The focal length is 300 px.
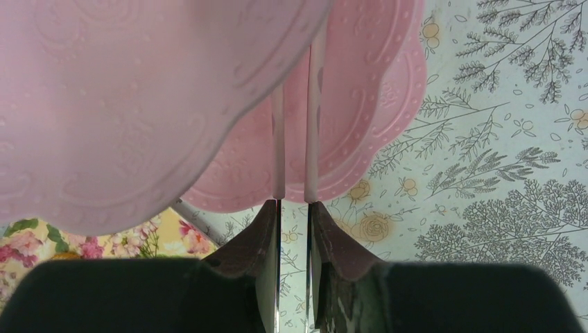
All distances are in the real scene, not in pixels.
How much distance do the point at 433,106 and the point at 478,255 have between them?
0.142 metres

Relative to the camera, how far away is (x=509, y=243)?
0.874 ft

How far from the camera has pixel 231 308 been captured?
0.053 meters

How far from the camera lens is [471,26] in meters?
0.240

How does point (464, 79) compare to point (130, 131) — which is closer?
point (130, 131)

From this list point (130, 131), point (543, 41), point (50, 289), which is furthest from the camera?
point (543, 41)

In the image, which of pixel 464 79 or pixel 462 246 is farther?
pixel 462 246

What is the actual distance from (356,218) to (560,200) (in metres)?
0.174

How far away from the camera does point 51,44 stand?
0.068m

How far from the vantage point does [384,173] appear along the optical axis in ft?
0.888

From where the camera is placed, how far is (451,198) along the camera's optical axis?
10.49 inches

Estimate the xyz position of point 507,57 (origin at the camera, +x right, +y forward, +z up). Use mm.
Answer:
(171, 241, 91)

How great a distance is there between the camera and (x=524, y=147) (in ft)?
0.823

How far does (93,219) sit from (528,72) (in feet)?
1.000

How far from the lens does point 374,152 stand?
10.03 inches

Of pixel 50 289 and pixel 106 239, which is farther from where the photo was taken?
pixel 106 239

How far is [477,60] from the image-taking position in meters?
0.244

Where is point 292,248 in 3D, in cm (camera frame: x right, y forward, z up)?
(-0.5, 29.6, -7.8)

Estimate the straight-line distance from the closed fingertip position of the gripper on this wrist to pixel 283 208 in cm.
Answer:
14.2

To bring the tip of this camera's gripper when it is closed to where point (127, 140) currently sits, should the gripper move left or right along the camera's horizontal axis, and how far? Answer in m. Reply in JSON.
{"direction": "left", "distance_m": 0.038}

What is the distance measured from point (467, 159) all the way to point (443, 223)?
61 millimetres

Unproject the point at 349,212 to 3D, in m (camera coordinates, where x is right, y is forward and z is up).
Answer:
(0.049, 0.282, -0.040)

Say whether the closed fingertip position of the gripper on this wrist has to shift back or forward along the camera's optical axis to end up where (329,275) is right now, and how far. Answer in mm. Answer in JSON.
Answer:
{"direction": "back", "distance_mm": 96}

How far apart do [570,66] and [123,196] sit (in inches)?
12.57

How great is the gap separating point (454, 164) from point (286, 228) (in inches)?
6.44

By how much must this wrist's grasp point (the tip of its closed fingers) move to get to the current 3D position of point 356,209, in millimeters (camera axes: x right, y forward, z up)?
(57, 131, -18)

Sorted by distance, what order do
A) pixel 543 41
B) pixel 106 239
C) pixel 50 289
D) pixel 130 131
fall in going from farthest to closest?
pixel 106 239 > pixel 543 41 > pixel 130 131 > pixel 50 289
